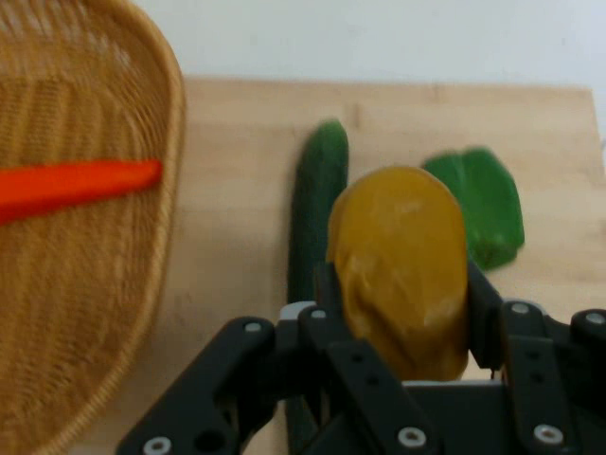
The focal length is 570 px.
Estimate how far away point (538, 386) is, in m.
0.107
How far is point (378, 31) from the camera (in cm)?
48.7
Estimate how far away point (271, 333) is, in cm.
14.2
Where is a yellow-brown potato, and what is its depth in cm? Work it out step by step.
Location: (401, 264)
Endpoints: (337, 273), (467, 273)
Size in the image = 467 - 337 = 130 px
Physical size ≈ 3.9 cm
Depth = focal length × physical size / size in the image = 570 × 3.9 / 130 = 17.1 cm
